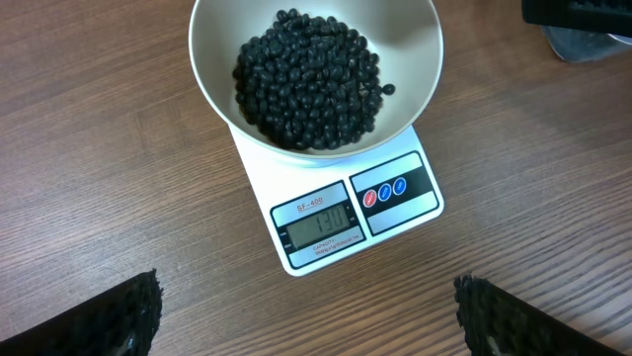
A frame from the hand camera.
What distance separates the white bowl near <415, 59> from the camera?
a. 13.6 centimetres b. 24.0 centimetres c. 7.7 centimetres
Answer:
b.
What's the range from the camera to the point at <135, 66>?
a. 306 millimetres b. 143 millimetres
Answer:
a.
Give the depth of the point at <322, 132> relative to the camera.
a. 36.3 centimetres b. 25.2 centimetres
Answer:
b.
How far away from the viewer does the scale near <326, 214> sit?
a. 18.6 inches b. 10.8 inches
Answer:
b.
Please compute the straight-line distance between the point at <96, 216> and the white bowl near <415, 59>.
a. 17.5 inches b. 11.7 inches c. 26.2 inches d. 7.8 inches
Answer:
b.
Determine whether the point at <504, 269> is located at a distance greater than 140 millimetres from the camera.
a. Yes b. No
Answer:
a.
